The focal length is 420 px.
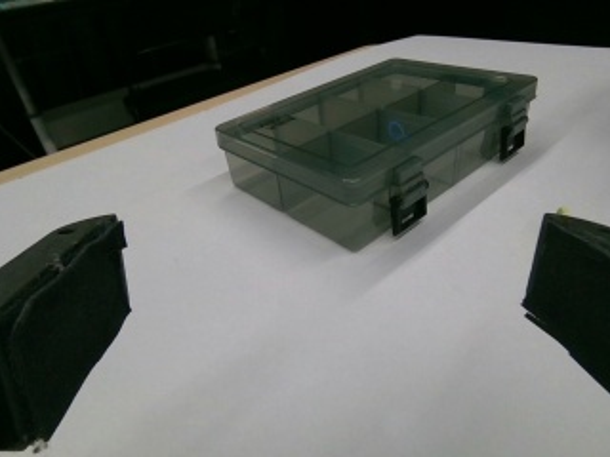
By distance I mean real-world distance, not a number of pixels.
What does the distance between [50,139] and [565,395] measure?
1.753 metres

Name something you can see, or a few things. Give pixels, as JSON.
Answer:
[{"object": "box", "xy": [380, 134]}]

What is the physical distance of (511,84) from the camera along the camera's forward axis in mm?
297

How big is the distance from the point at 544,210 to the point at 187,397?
0.725 feet

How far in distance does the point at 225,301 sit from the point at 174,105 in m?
1.138

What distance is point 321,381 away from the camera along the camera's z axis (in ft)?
0.553

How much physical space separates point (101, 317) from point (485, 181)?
261 mm

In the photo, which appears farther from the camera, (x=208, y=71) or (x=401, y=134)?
(x=208, y=71)

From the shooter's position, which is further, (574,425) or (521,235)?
(521,235)

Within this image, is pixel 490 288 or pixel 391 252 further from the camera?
pixel 391 252

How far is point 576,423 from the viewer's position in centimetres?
14.5

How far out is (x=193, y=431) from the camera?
15.6 centimetres

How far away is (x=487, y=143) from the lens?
288mm

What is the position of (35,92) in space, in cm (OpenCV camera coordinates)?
(-96.3, -48.6, 144.7)

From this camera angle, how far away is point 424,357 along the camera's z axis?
0.173 m

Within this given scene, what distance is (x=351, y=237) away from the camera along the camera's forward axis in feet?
0.744

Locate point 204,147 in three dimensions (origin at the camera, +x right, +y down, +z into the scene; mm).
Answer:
(-93, -75, 383)

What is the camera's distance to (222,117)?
44.5cm
